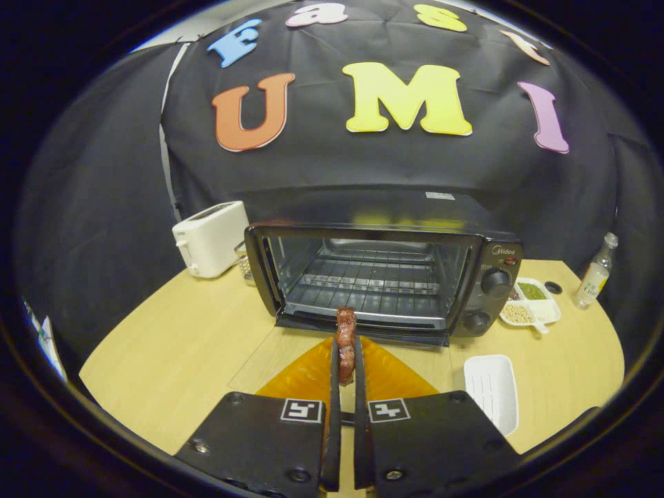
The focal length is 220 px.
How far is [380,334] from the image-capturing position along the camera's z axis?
0.287 metres

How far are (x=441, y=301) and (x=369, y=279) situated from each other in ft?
0.460

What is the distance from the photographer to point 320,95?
49.6 cm

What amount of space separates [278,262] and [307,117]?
0.511 meters

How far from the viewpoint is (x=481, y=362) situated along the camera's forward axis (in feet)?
0.642

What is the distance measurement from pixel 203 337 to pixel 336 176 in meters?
0.560

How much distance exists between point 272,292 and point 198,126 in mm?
798

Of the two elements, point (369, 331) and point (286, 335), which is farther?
point (286, 335)

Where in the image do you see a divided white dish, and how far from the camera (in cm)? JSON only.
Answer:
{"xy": [532, 303], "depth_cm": 27.9}

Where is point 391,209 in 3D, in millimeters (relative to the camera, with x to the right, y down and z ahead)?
(82, -63, 295)

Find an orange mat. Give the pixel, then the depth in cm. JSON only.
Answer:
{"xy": [308, 377], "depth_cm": 9.1}

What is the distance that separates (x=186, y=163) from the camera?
2.261 ft

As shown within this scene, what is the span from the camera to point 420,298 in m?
0.332

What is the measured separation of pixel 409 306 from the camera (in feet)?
1.053

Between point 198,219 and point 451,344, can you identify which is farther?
point 198,219

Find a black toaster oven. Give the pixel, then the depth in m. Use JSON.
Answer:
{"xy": [384, 277], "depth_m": 0.398}

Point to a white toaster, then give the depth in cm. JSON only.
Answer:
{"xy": [211, 238], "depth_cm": 48.6}

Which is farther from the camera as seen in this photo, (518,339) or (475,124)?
(475,124)

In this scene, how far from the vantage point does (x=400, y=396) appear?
71 mm

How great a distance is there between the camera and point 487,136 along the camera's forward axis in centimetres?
42.8

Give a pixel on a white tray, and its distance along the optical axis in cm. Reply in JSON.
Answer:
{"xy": [492, 390], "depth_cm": 16.6}

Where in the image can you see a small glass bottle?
[594,273]

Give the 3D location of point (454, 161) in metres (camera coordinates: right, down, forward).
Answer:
(0.328, -0.279, 0.498)
